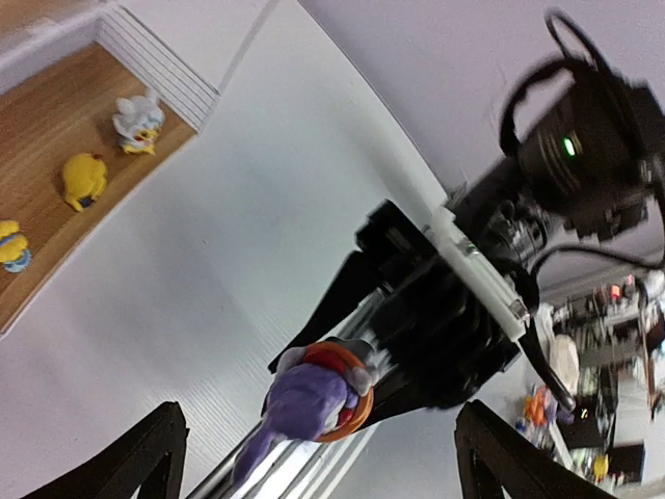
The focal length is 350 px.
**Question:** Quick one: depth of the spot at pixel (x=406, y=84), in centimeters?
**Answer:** approximately 64.4cm

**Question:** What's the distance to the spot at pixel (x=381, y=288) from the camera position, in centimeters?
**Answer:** approximately 16.2cm

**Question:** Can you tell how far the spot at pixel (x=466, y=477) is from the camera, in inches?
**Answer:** approximately 3.2in

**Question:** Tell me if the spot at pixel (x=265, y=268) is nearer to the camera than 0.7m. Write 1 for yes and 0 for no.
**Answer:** 1

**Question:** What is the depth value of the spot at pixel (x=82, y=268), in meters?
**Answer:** approximately 0.266m

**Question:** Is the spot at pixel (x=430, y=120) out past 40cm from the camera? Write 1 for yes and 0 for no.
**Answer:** 1

